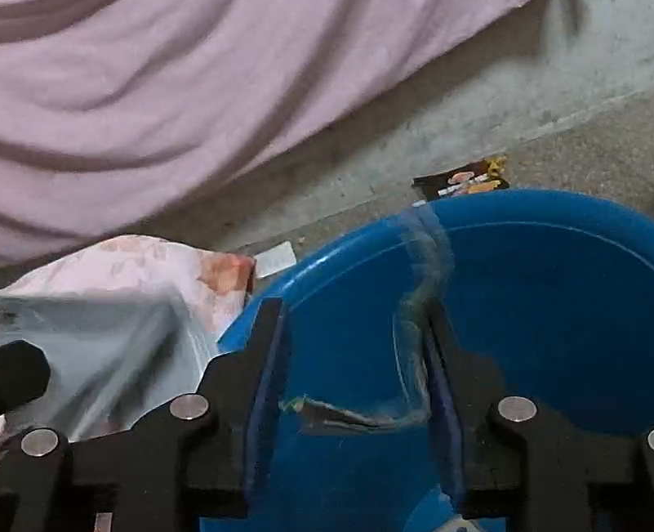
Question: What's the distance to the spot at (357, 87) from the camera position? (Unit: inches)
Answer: 37.8 inches

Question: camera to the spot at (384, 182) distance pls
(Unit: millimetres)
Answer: 1186 millimetres

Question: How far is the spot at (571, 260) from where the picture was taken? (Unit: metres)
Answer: 0.260 metres

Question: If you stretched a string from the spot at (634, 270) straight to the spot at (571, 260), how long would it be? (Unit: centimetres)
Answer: 4.3 centimetres

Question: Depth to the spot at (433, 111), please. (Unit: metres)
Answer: 1.090 metres

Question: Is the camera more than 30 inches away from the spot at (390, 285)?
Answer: no

